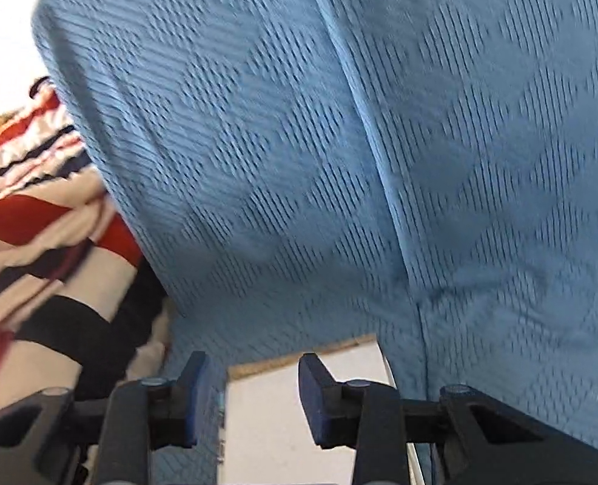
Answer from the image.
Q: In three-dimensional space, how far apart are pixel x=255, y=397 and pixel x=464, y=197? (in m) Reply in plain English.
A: Roughly 0.310 m.
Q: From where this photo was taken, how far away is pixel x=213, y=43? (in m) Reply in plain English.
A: About 0.436 m.
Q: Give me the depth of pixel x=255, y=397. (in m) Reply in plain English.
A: Roughly 0.452 m from the viewpoint.
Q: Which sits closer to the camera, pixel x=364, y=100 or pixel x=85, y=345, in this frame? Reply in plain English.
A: Pixel x=364, y=100, it seems.
